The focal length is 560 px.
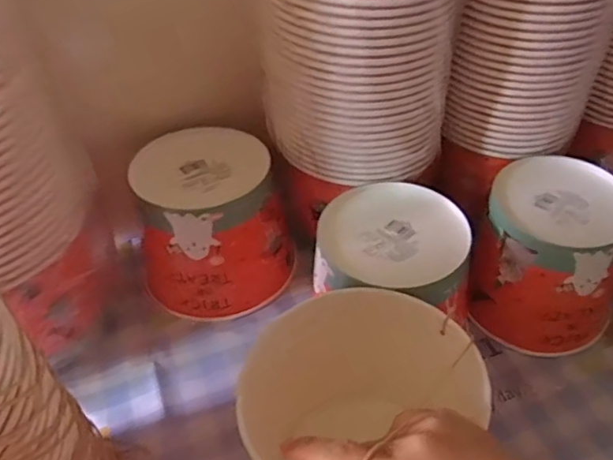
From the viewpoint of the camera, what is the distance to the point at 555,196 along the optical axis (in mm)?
504

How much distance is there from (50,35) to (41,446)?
376mm

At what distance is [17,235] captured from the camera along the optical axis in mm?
427

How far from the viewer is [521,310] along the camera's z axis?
0.504 meters

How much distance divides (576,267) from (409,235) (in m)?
0.148

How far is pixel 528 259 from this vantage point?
474 mm

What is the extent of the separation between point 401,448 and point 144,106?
433 mm

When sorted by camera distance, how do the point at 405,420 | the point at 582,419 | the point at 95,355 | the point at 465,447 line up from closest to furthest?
1. the point at 465,447
2. the point at 405,420
3. the point at 582,419
4. the point at 95,355

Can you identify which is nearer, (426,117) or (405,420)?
(405,420)

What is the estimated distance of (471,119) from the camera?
0.533 m

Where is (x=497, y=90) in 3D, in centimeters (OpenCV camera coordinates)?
(18.0, -13.1, 50.4)

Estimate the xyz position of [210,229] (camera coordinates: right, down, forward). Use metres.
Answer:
(-0.084, -0.001, 0.515)

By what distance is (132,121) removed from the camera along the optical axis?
58.5cm

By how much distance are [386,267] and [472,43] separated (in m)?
0.218

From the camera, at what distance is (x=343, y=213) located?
490mm

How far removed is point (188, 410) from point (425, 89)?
0.349 meters

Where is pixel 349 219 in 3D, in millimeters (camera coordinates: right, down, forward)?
(39, -9, 488)

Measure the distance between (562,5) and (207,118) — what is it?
0.357 meters

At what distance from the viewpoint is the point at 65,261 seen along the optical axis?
475 mm

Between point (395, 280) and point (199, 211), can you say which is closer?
point (395, 280)

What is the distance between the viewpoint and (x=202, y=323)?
22.73 inches

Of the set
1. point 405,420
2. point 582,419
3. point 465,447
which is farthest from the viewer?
point 582,419
